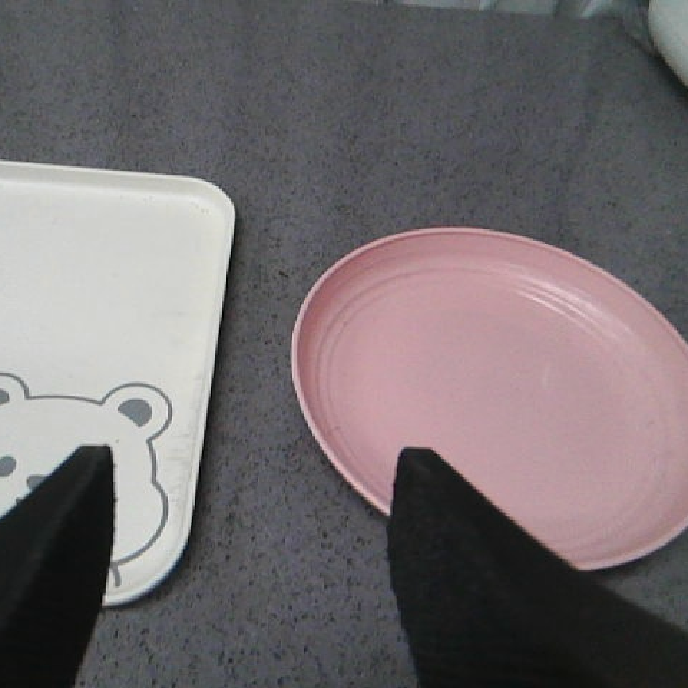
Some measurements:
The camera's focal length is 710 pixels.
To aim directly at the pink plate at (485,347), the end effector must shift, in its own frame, down.
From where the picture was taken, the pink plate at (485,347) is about 15 inches away.
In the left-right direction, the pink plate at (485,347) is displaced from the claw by 5 inches right.
